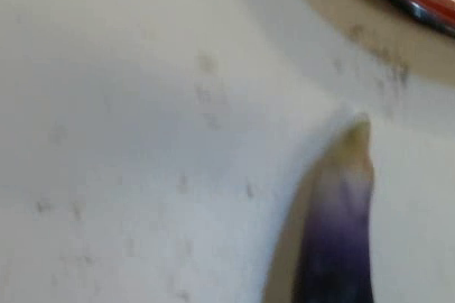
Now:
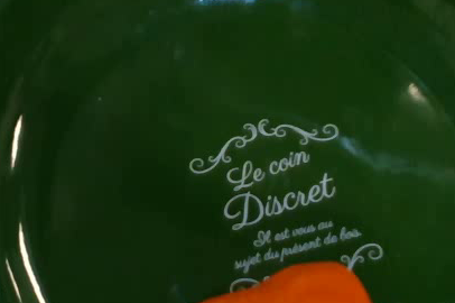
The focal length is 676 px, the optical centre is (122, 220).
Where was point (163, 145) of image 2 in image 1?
out of view
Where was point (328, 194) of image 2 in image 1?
out of view
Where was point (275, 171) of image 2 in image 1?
out of view
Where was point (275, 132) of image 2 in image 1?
out of view
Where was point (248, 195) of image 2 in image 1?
out of view
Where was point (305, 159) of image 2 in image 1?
out of view
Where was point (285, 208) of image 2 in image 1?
out of view
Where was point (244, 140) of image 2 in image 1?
out of view
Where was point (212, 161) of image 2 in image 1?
out of view
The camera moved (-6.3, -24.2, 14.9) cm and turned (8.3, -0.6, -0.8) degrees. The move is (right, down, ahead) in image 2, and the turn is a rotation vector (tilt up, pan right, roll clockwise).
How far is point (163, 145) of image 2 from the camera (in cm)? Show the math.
Match in image 1: out of view, so can't triangulate
Depth by eye: about 23.6 cm
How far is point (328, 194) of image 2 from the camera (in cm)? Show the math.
Match in image 1: out of view, so can't triangulate
Depth by eye: about 23.4 cm
